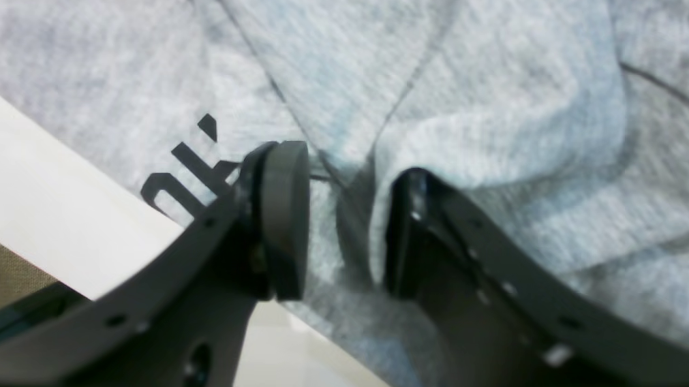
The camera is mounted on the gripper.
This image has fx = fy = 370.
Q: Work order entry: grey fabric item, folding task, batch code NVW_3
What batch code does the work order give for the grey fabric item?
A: Batch code NVW_3
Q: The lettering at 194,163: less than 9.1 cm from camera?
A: No.
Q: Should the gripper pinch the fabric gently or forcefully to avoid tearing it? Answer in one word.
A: Gently
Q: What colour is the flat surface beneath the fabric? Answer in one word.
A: White
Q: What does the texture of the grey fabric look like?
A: It has a soft, heathered look with fine mottled flecks of lighter and darker grey.
